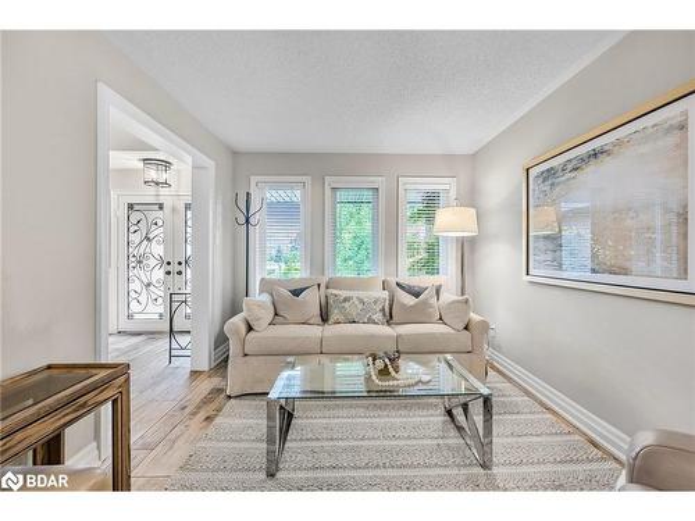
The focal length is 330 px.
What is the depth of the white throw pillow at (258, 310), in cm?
310.2
